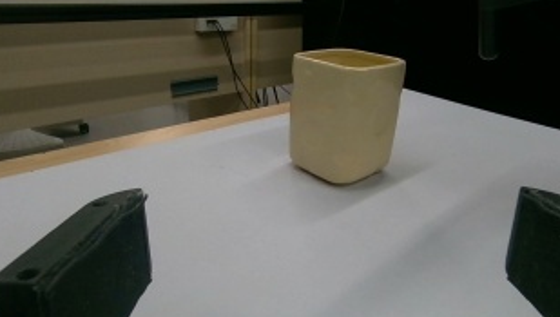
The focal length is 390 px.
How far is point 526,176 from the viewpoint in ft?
1.312

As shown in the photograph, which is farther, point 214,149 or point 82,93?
point 82,93

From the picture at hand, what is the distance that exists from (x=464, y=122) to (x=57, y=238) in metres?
0.578

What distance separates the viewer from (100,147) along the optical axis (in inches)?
19.09

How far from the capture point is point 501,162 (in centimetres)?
43.4

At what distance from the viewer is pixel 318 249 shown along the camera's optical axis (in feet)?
0.914

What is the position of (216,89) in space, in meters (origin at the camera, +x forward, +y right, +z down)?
(1.694, -0.269, -0.291)

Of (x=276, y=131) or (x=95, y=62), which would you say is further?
(x=95, y=62)

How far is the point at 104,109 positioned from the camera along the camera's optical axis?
1.436 m

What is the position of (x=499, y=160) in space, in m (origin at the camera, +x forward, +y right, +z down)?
(0.437, 0.246, 0.002)

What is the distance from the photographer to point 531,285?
8.6 centimetres

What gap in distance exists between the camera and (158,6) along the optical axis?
3.691ft

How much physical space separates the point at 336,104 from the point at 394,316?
0.177 meters

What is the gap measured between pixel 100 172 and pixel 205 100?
1.604 metres

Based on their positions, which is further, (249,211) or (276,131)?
(276,131)

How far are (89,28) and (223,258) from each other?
127.8 centimetres

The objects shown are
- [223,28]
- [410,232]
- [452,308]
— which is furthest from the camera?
[223,28]

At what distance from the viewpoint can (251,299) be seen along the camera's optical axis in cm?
23.1

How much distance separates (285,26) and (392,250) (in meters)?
1.602

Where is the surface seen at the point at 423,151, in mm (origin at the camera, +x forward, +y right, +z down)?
(453, 165, -8)

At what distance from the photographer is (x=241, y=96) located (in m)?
1.777

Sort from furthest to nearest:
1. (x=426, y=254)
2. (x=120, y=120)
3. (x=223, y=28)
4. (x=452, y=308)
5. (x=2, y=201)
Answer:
1. (x=120, y=120)
2. (x=223, y=28)
3. (x=2, y=201)
4. (x=426, y=254)
5. (x=452, y=308)

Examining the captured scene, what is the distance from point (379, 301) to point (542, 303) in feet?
0.524
